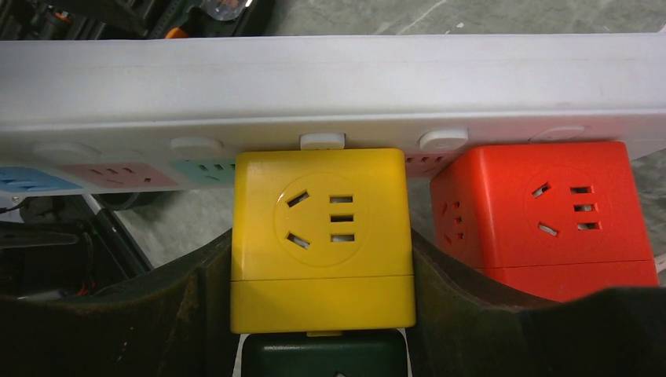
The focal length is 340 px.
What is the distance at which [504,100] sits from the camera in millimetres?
102

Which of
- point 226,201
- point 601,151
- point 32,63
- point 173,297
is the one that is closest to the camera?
point 173,297

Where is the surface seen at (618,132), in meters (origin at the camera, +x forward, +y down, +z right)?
(0.116, -0.019, 0.096)

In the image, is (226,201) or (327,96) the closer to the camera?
(327,96)

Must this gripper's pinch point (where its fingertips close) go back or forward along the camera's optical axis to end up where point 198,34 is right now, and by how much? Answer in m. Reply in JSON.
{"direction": "forward", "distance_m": 0.151}

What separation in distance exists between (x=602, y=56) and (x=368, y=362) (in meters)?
0.122

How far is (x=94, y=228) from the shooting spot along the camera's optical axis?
1.088 feet

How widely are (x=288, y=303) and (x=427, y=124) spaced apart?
0.070 metres

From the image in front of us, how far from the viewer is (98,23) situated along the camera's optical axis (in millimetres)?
322

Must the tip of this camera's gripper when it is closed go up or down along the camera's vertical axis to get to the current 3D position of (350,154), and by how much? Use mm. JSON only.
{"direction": "up", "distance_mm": 30}

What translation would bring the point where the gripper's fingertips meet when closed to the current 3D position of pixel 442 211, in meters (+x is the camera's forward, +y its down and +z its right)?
(0.001, -0.008, 0.051)

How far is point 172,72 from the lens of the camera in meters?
0.100

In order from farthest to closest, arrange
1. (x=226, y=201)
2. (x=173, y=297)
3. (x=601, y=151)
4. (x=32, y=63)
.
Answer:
(x=226, y=201) > (x=601, y=151) > (x=32, y=63) > (x=173, y=297)

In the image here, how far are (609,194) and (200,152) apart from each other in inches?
5.47

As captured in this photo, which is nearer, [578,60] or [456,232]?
[578,60]

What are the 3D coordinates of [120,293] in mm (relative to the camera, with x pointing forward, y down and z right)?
(73, 23, -47)

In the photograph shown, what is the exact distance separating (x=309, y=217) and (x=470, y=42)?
0.076 metres

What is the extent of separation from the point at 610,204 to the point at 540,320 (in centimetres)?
9.7

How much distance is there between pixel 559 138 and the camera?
0.391 feet

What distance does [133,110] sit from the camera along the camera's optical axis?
0.096 meters

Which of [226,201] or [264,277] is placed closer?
[264,277]

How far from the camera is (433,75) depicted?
0.342 feet

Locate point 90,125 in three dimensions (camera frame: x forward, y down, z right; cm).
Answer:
(9.7, -1.8, -7.1)

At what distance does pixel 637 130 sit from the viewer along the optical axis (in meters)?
0.116

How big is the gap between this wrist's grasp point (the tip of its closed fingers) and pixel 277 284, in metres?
0.047

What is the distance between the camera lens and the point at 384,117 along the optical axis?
0.333ft

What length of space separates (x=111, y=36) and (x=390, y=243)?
353 mm
